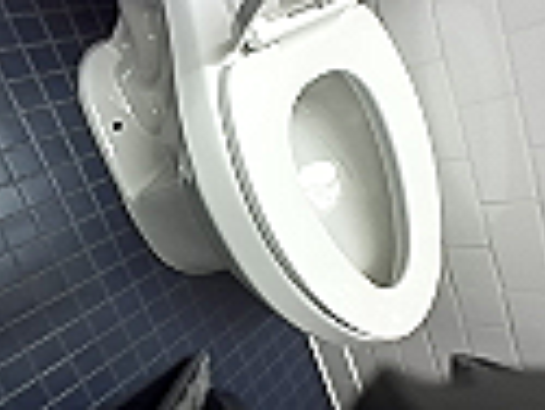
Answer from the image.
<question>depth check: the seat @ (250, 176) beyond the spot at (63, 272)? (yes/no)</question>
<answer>no</answer>
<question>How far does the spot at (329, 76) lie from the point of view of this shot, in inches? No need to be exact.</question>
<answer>Around 23 in.</answer>
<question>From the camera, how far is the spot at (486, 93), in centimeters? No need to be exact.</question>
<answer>56 cm.</answer>
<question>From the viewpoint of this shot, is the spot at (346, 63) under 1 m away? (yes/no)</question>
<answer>yes</answer>
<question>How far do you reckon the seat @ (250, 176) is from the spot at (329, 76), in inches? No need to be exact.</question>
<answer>10 in or so.</answer>
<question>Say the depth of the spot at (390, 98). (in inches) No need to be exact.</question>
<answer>That's 23 in.</answer>
